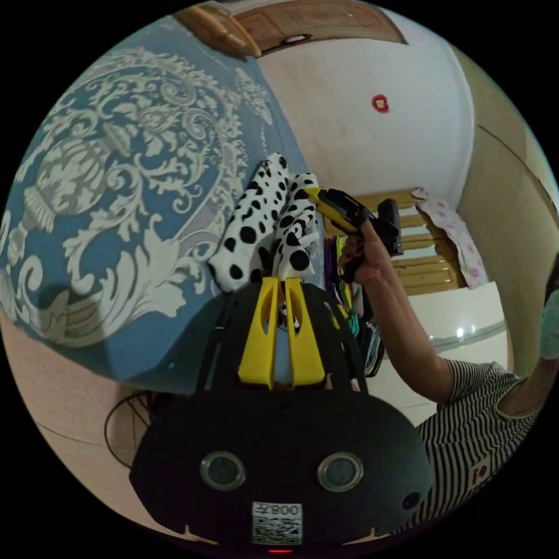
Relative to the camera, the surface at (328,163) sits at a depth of 160.0 cm.
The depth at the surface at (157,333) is 9.9 cm.
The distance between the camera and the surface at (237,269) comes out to 17.3 cm.
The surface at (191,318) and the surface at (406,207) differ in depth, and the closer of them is the surface at (191,318).
